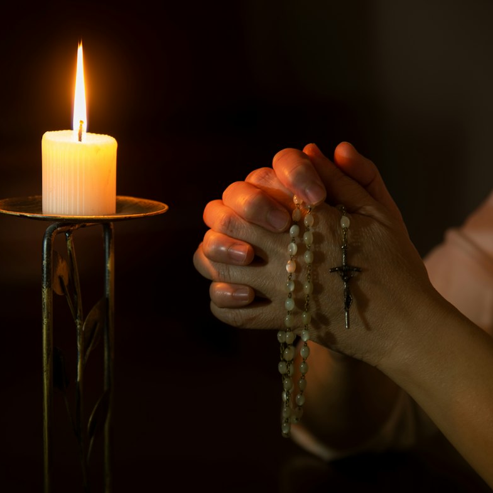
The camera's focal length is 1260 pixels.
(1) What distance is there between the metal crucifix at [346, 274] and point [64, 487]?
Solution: Roughly 0.202 m.
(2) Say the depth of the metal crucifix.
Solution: That's 0.623 m.
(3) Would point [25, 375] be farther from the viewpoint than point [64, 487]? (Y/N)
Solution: Y.
